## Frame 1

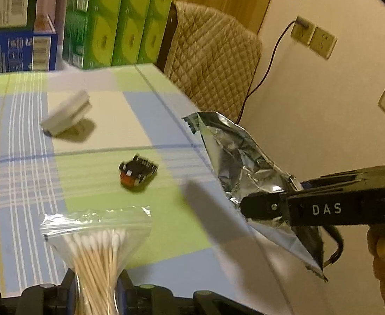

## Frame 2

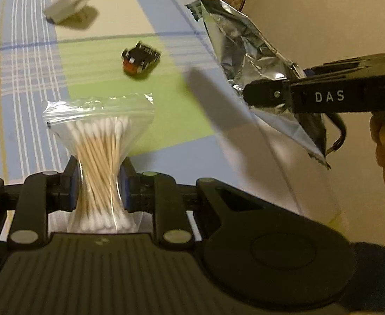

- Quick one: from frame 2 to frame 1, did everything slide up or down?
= down
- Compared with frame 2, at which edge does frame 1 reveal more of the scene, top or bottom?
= top
